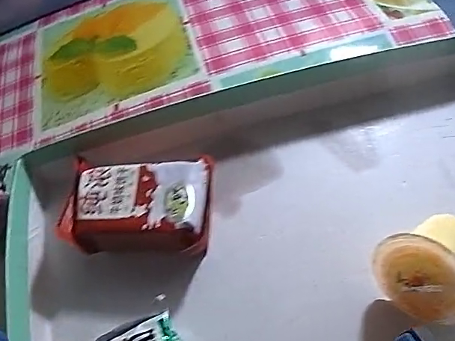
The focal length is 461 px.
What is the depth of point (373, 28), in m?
0.276
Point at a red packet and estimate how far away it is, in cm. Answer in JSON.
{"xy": [141, 211], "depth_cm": 22.0}
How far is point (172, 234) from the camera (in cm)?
21.3
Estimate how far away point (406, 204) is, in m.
0.218
